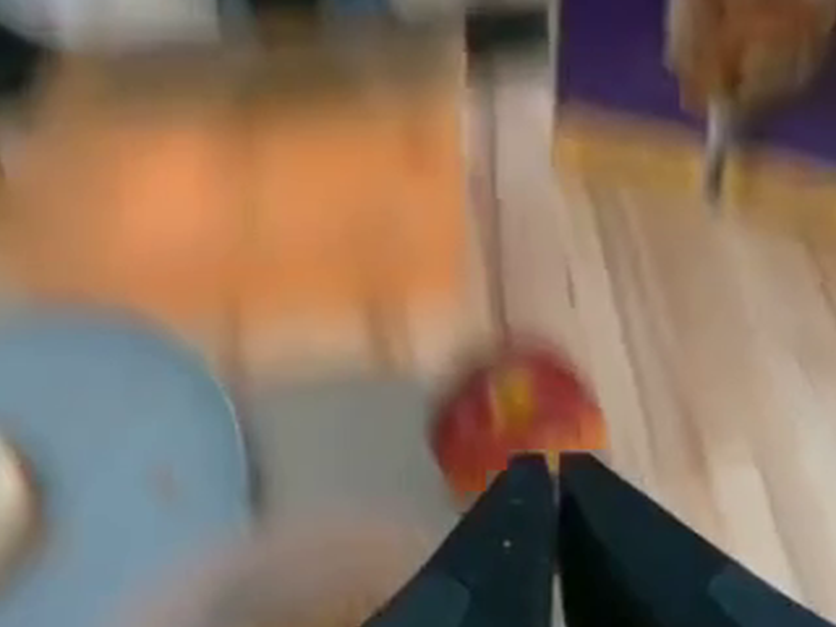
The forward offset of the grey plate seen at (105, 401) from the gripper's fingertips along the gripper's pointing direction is 30.2 cm.
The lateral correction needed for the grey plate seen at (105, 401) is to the left.
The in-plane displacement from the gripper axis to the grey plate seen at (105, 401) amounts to 20.7 cm left and 12.8 cm down.
